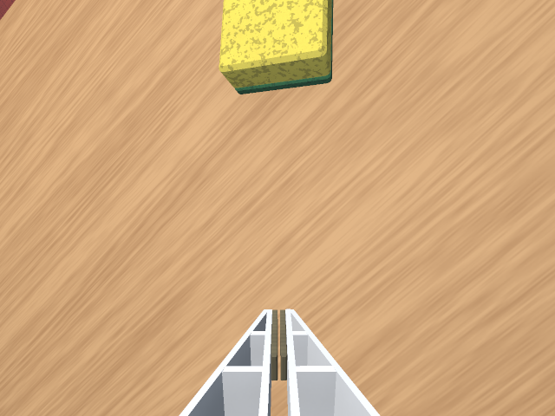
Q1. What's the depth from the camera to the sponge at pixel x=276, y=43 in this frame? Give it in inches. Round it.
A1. 5 inches

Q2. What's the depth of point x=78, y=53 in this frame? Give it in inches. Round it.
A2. 8 inches

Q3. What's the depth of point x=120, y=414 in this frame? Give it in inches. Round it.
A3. 6 inches

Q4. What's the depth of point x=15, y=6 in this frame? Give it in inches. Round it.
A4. 10 inches

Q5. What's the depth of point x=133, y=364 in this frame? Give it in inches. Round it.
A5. 6 inches

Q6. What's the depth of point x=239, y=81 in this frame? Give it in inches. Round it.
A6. 6 inches

